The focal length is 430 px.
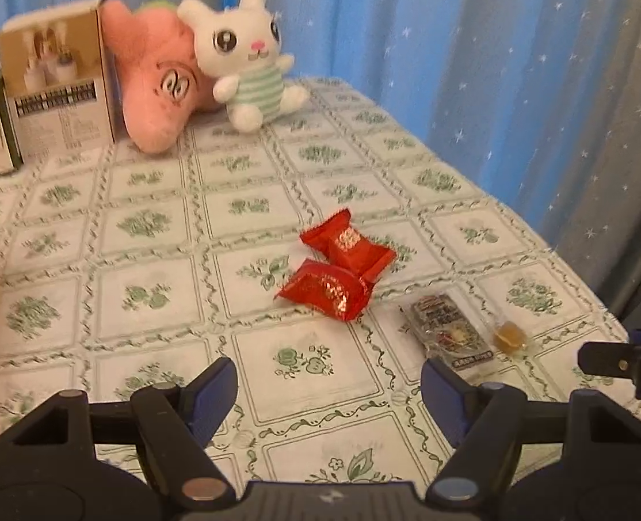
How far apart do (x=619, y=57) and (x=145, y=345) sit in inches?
42.30

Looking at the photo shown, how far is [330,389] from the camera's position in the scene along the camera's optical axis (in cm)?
26.5

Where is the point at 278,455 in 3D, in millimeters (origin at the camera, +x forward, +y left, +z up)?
(228, 25, -112)

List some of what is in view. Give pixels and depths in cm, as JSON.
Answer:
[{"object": "desk", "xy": [158, 301], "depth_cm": 30.8}, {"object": "plush bunny", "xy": [247, 53], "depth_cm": 46.3}]

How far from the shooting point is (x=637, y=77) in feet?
2.413

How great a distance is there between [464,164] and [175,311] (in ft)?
2.491

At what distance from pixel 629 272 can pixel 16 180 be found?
1.453 meters

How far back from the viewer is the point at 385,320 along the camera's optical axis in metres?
0.311

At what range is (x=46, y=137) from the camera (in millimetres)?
451

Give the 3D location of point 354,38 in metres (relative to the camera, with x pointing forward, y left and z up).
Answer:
(0.719, -0.060, 0.411)

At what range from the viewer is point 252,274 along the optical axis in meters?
0.338

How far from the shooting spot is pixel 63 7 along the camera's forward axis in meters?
0.398

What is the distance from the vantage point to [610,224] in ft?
3.152

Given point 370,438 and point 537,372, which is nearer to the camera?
point 370,438

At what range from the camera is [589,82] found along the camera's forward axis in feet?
2.614

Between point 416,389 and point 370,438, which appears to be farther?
point 416,389

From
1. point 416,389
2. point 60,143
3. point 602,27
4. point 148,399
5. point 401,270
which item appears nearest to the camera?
point 148,399

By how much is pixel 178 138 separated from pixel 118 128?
0.094m
